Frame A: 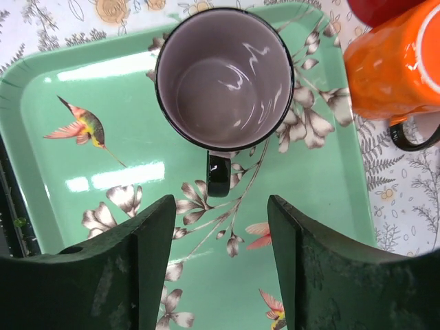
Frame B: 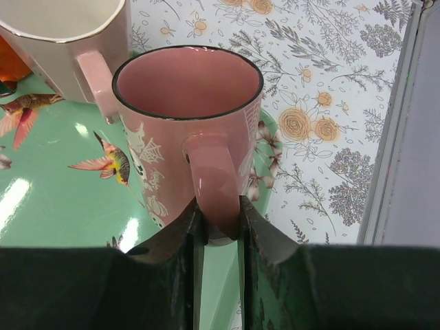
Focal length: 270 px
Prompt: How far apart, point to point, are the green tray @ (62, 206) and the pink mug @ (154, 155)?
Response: about 13.9 cm

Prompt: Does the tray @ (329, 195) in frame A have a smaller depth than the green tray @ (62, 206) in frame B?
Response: nope

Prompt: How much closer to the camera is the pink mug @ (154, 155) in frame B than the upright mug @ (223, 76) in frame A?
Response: 8.5 cm

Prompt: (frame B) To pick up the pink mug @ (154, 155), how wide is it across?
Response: about 7.5 cm

